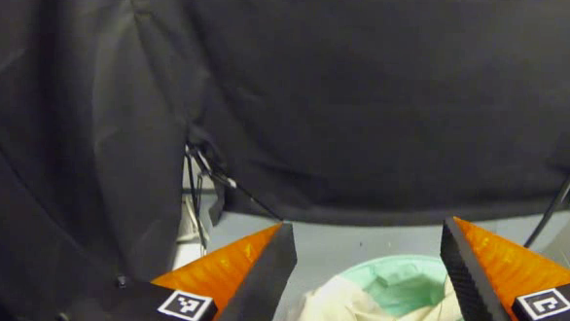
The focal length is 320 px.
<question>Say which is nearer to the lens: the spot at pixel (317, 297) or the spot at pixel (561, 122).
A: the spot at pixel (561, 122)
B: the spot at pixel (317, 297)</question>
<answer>B</answer>
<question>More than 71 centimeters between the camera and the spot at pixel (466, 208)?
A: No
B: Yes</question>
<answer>B</answer>
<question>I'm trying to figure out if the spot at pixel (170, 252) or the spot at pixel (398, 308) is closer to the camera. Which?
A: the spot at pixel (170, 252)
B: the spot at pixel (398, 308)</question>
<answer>B</answer>
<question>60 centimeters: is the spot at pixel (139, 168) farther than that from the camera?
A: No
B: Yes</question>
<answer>B</answer>
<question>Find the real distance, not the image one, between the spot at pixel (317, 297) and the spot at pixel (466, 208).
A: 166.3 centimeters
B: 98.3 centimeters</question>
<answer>B</answer>
